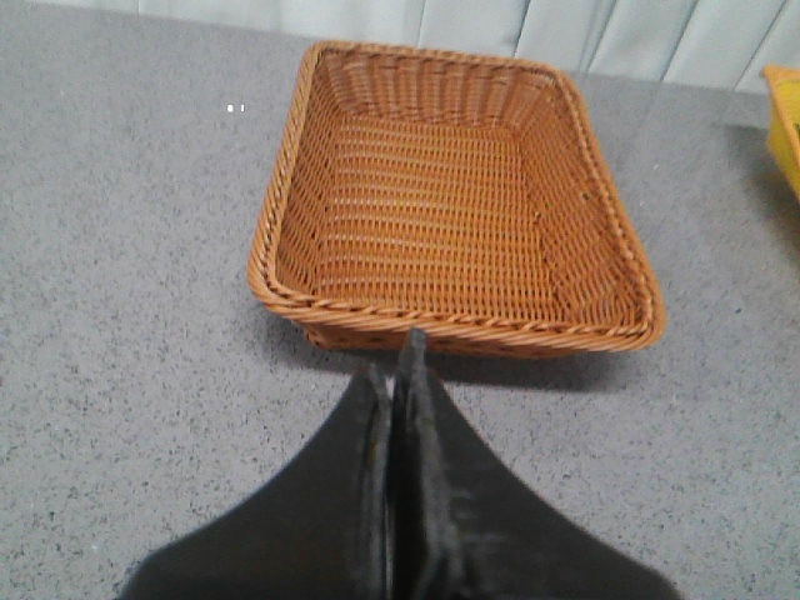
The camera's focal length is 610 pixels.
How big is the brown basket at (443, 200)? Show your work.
Actual span ≈ 24.1 cm
Opposite edges: (266, 192), (622, 208)
Span in the image = √((622 - 266)² + (208 - 192)²) = 356 px
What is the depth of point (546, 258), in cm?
45.8
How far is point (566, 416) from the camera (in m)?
0.375
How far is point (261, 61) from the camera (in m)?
0.647
